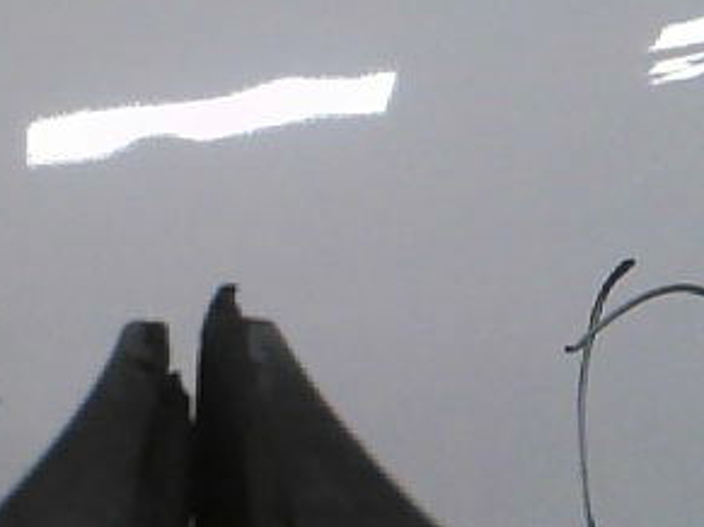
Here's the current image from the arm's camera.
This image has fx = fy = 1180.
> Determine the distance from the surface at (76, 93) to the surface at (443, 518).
distance from the surface at (76, 93) to the surface at (443, 518) is roughly 17.5 centimeters
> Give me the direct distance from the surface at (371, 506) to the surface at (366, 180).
A string stretched from the surface at (371, 506) to the surface at (366, 180) would measure 29.0 centimeters.
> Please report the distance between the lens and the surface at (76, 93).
Along the camera's viewing axis, the surface at (76, 93) is 34.5 centimeters out.
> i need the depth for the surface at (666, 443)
Seen from the camera, the surface at (666, 443) lies at a depth of 41.1 centimeters.
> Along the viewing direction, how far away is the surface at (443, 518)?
Looking through the camera, the surface at (443, 518) is about 38.9 centimeters away.
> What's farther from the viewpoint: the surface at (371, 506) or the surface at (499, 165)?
In this photo, of the surface at (371, 506) and the surface at (499, 165), the more distant one is the surface at (499, 165).
